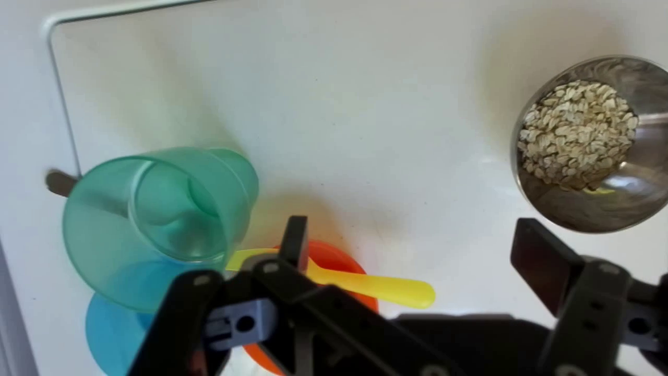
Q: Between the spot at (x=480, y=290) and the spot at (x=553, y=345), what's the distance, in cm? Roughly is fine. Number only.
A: 29
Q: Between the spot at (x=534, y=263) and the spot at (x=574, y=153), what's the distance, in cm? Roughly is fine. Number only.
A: 19
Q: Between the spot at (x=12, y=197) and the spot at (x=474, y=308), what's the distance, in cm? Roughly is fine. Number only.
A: 43
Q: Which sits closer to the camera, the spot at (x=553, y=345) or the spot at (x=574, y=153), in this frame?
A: spot at (x=553, y=345)
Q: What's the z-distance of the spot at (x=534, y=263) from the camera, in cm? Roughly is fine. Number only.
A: 14
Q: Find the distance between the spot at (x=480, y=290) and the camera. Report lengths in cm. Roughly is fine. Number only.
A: 35
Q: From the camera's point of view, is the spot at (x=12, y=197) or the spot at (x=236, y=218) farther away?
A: spot at (x=12, y=197)
